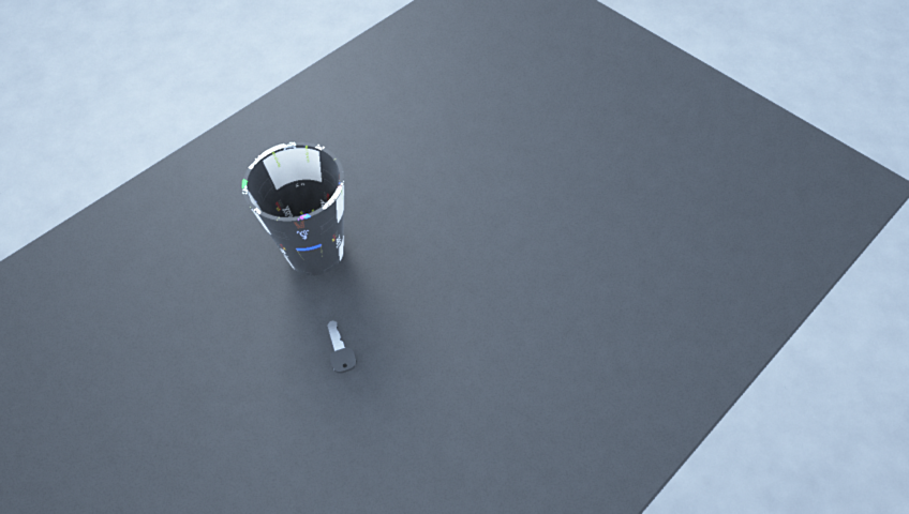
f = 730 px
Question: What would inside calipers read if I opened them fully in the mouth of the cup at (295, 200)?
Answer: roughly 7.5 cm

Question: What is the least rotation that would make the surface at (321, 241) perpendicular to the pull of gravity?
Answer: roughly 82 deg

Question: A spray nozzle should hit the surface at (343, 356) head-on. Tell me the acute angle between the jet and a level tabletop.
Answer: roughly 90 deg

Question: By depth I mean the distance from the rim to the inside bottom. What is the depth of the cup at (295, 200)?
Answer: roughly 10.0 cm

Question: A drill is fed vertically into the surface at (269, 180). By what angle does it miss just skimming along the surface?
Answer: roughly 8 deg

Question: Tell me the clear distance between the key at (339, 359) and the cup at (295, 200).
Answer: roughly 5.1 cm

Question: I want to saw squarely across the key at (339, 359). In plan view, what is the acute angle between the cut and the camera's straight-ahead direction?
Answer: roughly 70 deg

